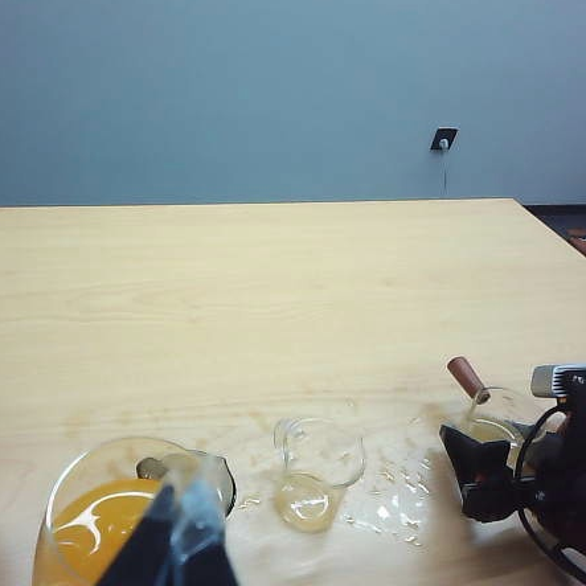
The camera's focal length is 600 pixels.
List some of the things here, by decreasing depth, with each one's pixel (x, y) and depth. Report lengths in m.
1. wall outlet: [449, 134], 2.278 m
2. small glass cup: [495, 413], 0.572 m
3. small glass cup: [322, 459], 0.496 m
4. small glass cup: [106, 490], 0.252 m

